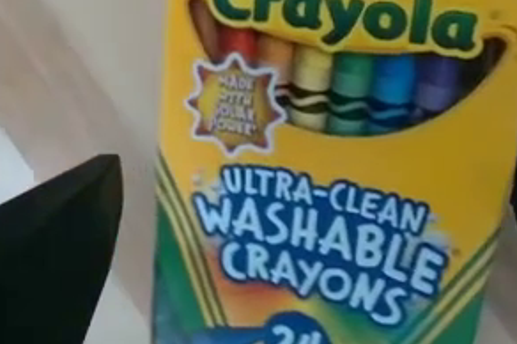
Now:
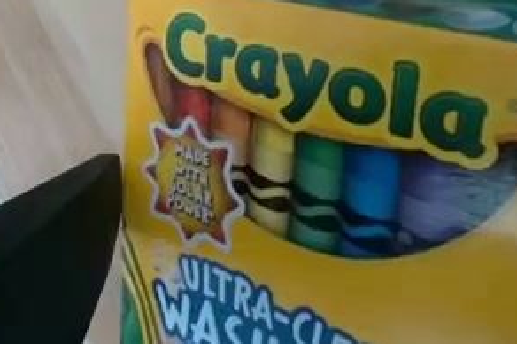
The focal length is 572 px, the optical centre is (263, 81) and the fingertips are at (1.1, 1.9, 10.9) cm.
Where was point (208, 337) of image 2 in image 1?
[249, 227]
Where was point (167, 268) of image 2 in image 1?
[207, 181]
